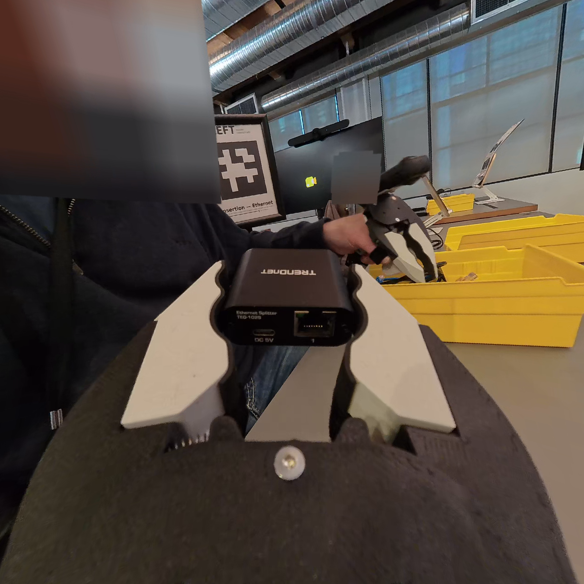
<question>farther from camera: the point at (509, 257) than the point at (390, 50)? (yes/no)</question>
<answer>no</answer>
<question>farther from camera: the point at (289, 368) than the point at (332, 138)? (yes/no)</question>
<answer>no</answer>
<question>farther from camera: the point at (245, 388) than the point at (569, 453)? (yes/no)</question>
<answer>yes</answer>
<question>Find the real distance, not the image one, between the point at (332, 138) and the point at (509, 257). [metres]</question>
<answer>3.766</answer>
